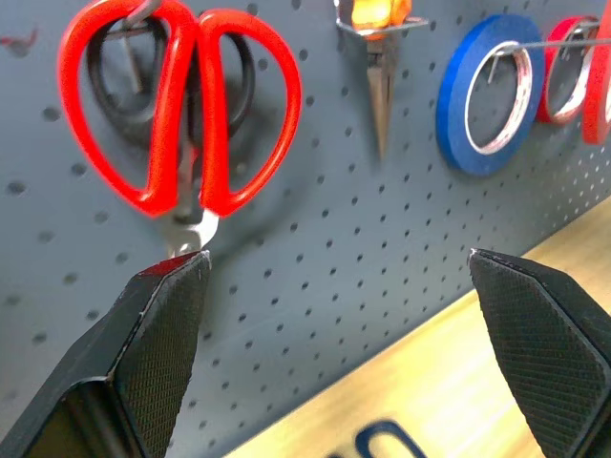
What's the distance from my viewpoint to the blue roll at pixel (487, 94) (cm)?
About 28.6 centimetres.

depth from camera for pixel (302, 333)
Report lengths in cm.
I'd estimate 29.7 centimetres.

Is it the case that pixel (260, 428) lies farther from the camera than pixel (179, 85)? Reply YES or NO.
YES

For pixel (238, 432) and pixel (129, 98), which is farther from the camera?
I think pixel (238, 432).

Could you figure out which of pixel (428, 427) and pixel (160, 352) is farther away?
Pixel (428, 427) is the farther one.

